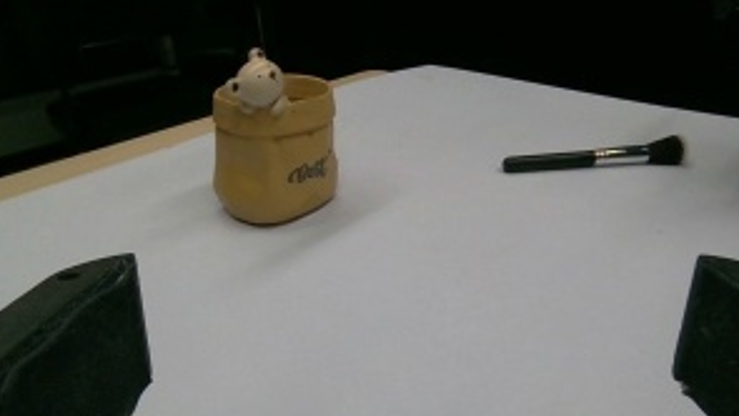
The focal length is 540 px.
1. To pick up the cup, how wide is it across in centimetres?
7.2
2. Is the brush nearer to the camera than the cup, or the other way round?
cup
